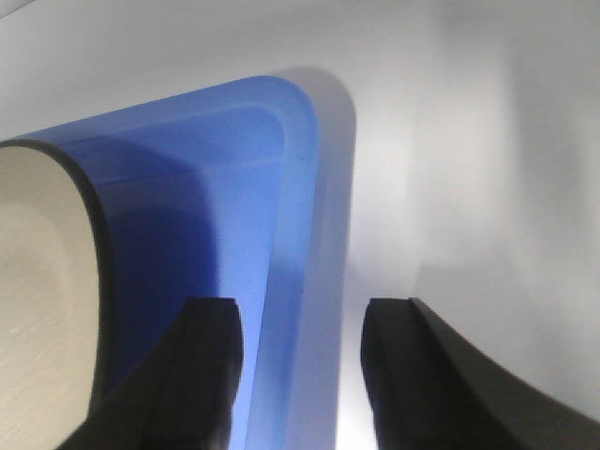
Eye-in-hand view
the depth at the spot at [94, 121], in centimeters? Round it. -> Roughly 23 cm
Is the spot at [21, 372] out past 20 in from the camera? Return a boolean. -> False
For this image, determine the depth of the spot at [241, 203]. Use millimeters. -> Roughly 210 mm
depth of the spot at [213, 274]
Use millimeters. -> Roughly 205 mm
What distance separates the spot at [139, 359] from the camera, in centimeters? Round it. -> Roughly 20 cm
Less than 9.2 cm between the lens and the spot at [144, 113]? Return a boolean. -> False
